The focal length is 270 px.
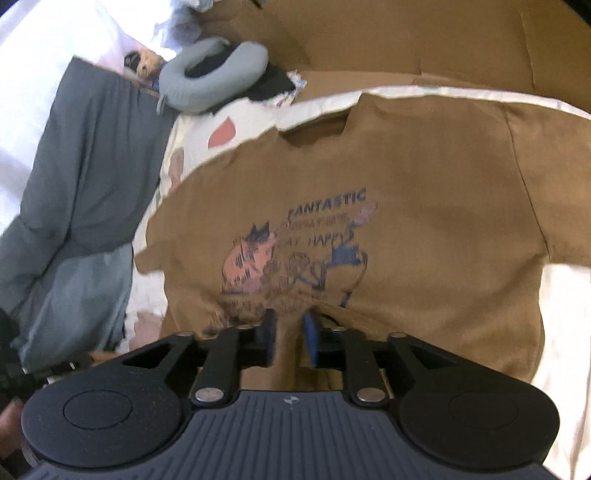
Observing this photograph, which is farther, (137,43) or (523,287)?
(137,43)

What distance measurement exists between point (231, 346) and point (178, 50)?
856mm

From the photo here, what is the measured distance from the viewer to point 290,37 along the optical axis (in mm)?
490

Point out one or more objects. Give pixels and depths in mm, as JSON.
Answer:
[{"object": "brown T-shirt", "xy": [425, 207], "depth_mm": 248}, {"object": "grey neck pillow", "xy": [218, 78], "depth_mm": 504}]

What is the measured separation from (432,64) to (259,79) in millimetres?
381

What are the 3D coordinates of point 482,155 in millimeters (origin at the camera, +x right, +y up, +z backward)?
(198, 103, -226)

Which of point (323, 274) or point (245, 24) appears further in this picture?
point (245, 24)

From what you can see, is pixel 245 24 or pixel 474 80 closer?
pixel 474 80

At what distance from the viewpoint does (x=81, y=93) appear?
0.485 metres

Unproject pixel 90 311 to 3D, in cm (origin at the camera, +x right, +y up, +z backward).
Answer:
(-47.7, -13.7, -52.0)

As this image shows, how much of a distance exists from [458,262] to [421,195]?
8.1 cm

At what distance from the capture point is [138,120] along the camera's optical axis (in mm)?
581

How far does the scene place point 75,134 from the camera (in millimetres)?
510

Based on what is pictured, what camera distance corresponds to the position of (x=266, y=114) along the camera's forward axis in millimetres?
504

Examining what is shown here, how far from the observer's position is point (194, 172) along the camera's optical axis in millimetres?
539

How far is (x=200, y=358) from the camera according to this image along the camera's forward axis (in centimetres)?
8.3

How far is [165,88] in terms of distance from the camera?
544 mm

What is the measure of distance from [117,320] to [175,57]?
27.89 inches
